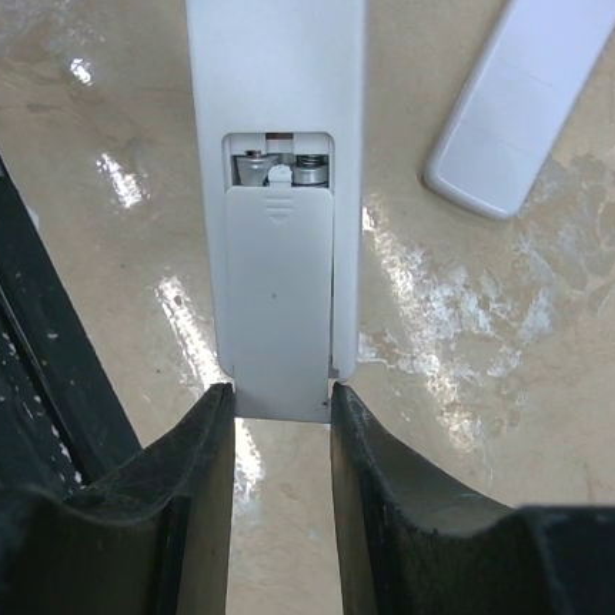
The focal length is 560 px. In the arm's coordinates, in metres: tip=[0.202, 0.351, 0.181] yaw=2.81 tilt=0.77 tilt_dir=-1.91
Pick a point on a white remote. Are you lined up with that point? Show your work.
White remote: at (558, 20)
Going straight down, the gripper lands at: (284, 395)
Offset right in the picture ≈ 0.134 m
Offset up in the picture ≈ 0.156 m
Picture right, in the arm's axes = (cos(yaw), sin(yaw)) = (cos(2.81), sin(2.81)) = (-0.946, 0.326)
Picture up, in the arm's axes = (-sin(yaw), cos(yaw)) = (-0.326, -0.946)
Move = offset right * picture right + offset up * picture up = 0.134 * (-0.946, 0.326) + 0.156 * (-0.326, -0.946) = (-0.178, -0.104) m
New position = tip + move = (0.202, 0.351) + (-0.178, -0.104) = (0.024, 0.247) m
Length of the move = sqrt((-0.178)^2 + (-0.104)^2) = 0.206 m
Lined up (within 0.02 m)? 0.206 >= 0.02, so no
